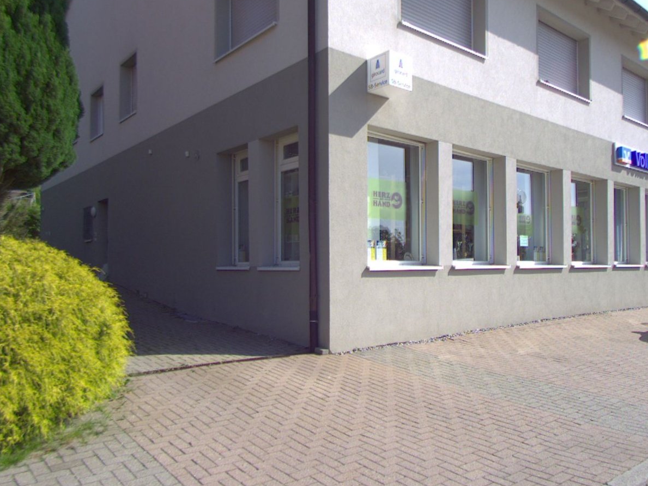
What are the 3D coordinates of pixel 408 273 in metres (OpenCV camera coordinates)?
(1.27, 0.44, 8.06)

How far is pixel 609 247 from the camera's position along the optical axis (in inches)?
487

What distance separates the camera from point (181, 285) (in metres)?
10.9

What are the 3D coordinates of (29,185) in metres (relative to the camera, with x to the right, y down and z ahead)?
(-3.44, -0.64, 6.47)

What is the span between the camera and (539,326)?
952 cm

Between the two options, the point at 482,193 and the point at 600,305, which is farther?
the point at 600,305

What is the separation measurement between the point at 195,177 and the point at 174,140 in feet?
4.30

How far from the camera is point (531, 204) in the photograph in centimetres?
1134

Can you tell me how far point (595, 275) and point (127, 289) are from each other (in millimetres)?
10802

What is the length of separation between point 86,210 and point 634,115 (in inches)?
590

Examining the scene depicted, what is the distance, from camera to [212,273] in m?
9.80

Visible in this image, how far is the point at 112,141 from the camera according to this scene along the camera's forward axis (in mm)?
14276

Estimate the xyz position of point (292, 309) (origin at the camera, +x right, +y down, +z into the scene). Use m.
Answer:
(-0.45, 0.93, 7.84)

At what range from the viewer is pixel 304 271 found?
764 cm

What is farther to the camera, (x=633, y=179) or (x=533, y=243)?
(x=633, y=179)

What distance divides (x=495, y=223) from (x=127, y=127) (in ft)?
29.4

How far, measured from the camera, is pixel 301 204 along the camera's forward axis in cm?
767

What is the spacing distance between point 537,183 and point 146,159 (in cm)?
864

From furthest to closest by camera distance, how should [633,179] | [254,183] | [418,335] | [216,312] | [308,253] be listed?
[633,179] > [216,312] > [254,183] > [418,335] > [308,253]

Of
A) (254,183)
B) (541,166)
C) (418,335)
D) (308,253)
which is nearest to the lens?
(308,253)

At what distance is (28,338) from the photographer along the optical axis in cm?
383

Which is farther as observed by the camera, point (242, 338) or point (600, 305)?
point (600, 305)

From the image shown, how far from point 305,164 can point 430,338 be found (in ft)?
10.4
